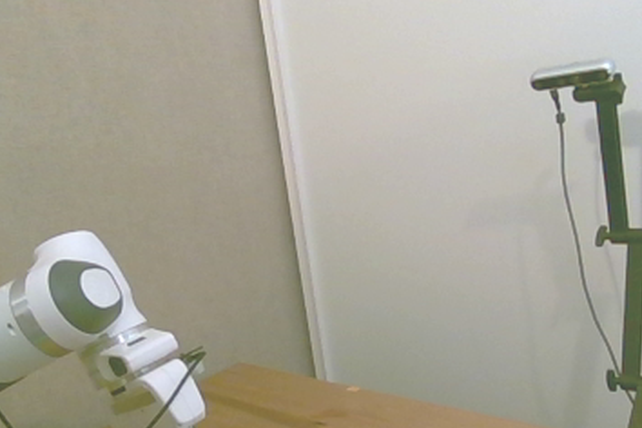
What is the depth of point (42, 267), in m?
0.728
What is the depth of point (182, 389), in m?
0.773
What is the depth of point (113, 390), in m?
0.823
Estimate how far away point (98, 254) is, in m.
0.815
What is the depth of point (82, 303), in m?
0.718
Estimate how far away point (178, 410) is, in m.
0.763
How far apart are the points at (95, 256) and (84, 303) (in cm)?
10.4
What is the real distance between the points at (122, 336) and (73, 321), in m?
0.098
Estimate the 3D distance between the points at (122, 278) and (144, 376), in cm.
13.3
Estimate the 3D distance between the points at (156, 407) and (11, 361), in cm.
15.6
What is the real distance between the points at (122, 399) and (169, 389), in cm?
12.5
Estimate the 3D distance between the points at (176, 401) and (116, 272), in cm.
17.4
